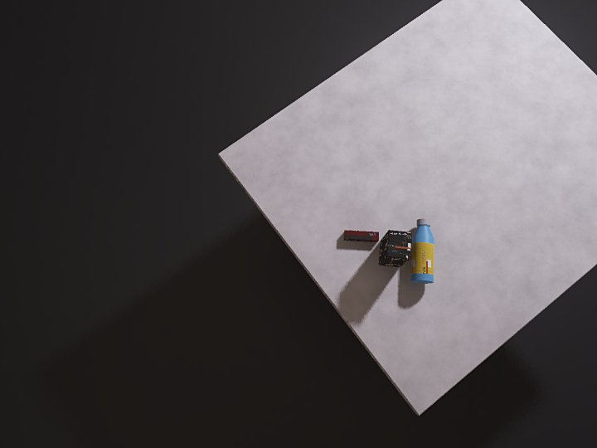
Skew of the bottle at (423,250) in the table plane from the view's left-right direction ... 85 degrees
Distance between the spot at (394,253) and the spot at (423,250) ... 99 millimeters
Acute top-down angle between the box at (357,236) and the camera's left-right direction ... 3 degrees
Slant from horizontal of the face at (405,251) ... 0 degrees
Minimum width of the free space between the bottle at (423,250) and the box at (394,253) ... 20 millimeters
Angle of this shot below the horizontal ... 76 degrees
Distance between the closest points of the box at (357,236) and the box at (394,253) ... 6 millimeters
